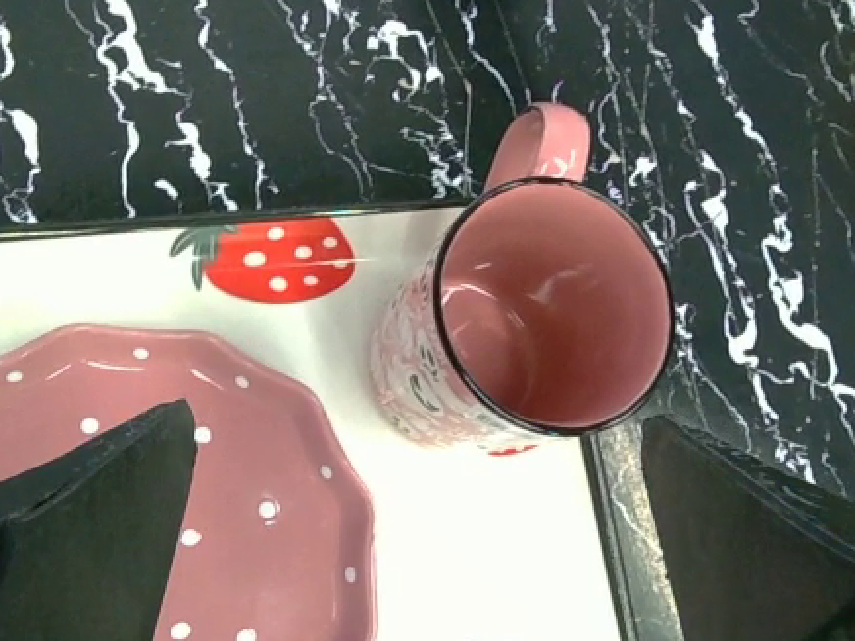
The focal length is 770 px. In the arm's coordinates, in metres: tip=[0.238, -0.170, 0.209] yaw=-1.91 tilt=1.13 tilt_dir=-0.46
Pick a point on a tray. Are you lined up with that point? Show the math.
Tray: at (493, 573)
Spot straight below the gripper: (310, 477)
Gap right in the image ≈ 0.085 m
Gap up in the image ≈ -0.040 m
Image right, in the arm's axes = (cos(yaw), sin(yaw)) = (cos(-1.91), sin(-1.91)) = (-0.333, -0.943)
Image up, in the arm's axes = (-sin(yaw), cos(yaw)) = (0.943, -0.333)
Move = gap right · image right + gap up · image up = 0.085 · (-0.333, -0.943) + (-0.040) · (0.943, -0.333) = (-0.066, -0.067) m
New position = tip + move = (0.238, -0.170) + (-0.066, -0.067) = (0.172, -0.237) m
Distance to move = √((-0.066)² + (-0.067)²) = 0.094 m
Lined up (within 0.02 m)? 0.094 ≥ 0.02, so no
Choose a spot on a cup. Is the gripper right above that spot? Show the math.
Cup: at (528, 338)
Spot straight below the gripper: (310, 477)
Gap right in the image ≈ 0.096 m
Gap up in the image ≈ 0.066 m
Image right, in the arm's axes = (cos(yaw), sin(yaw)) = (cos(-1.91), sin(-1.91)) = (-0.333, -0.943)
Image up, in the arm's axes = (-sin(yaw), cos(yaw)) = (0.943, -0.333)
Move = gap right · image right + gap up · image up = 0.096 · (-0.333, -0.943) + 0.066 · (0.943, -0.333) = (0.030, -0.113) m
New position = tip + move = (0.238, -0.170) + (0.030, -0.113) = (0.268, -0.283) m
Distance to move = √(0.030² + (-0.113)²) = 0.117 m
Lined up (within 0.02 m)? 0.117 ≥ 0.02, so no
